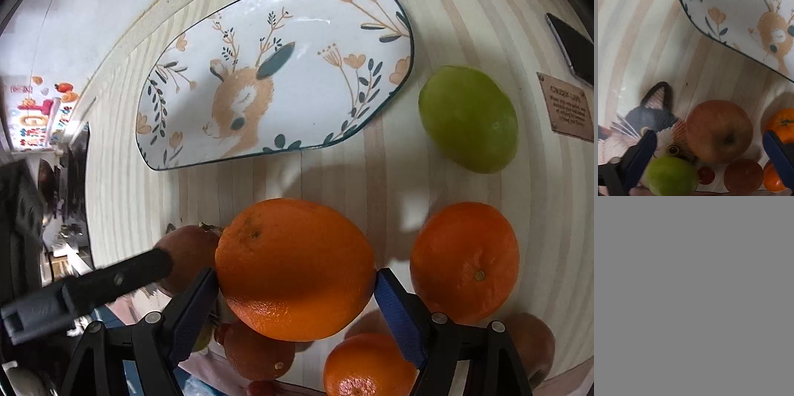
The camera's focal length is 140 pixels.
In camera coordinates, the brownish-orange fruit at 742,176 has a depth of 14.5 centimetres.
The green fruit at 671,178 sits 12.7 centimetres from the camera.
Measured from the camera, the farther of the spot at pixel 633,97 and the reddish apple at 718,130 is the spot at pixel 633,97.
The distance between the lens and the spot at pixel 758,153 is 19.1 centimetres.
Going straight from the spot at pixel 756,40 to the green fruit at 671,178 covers 17.9 centimetres.
